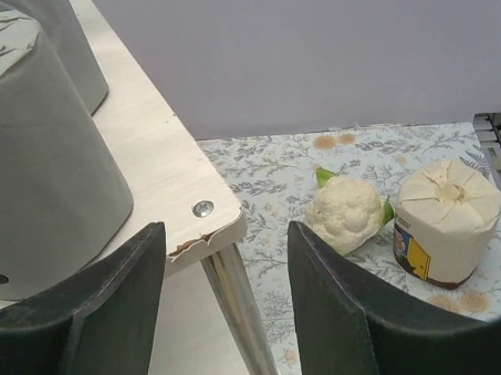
the cauliflower at pixel 345,215 side relative to gripper (left/right): Right.
measured fingertip distance to the metal leg at pixel 225,270: 12 centimetres.
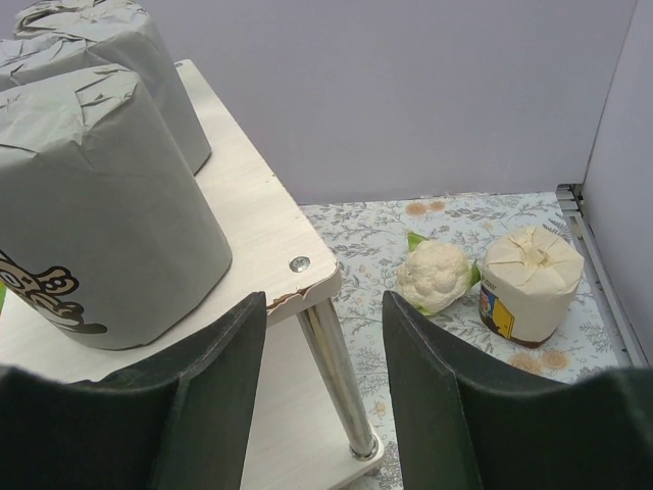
the cauliflower at pixel 436,275 side relative to gripper (left/right): Right.
measured fingertip distance to the metal leg at pixel 318,321: 10 centimetres.
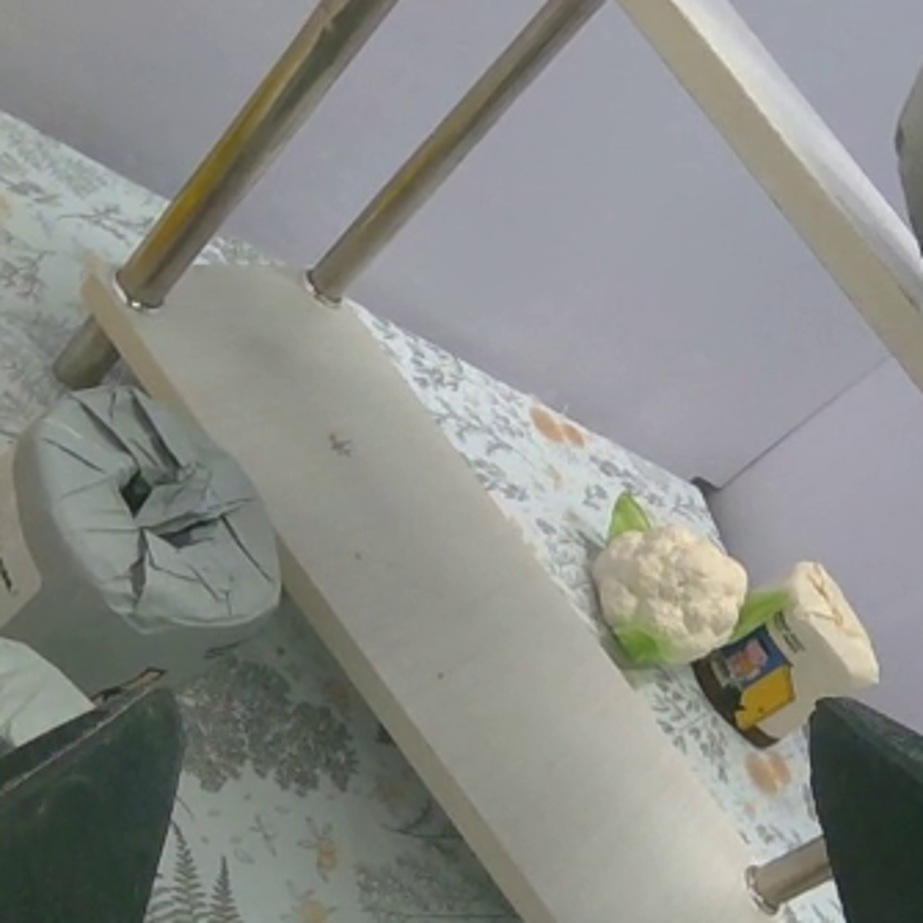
the metal leg at pixel 312,73 side relative to gripper (left/right): Left.
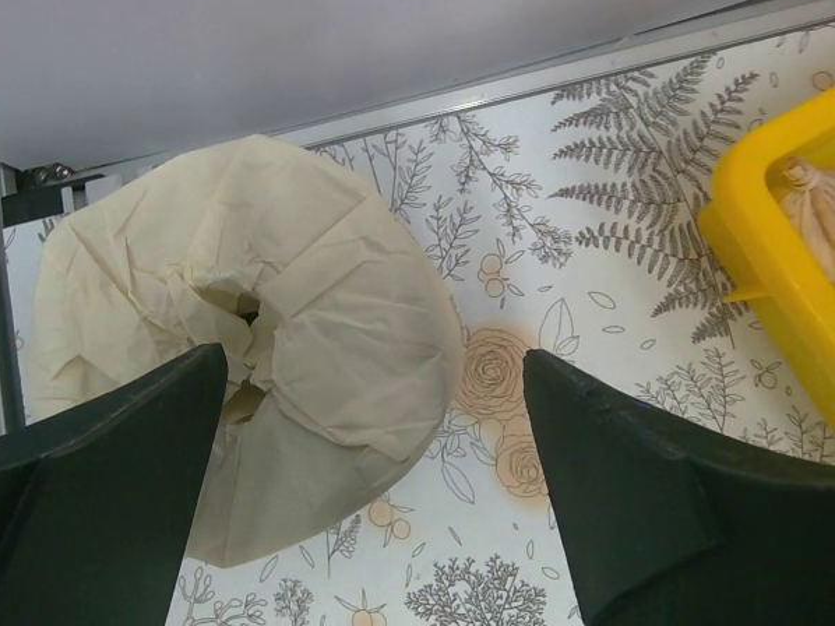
the yellow bin at pixel 743,224 side relative to gripper (left/right): Right.
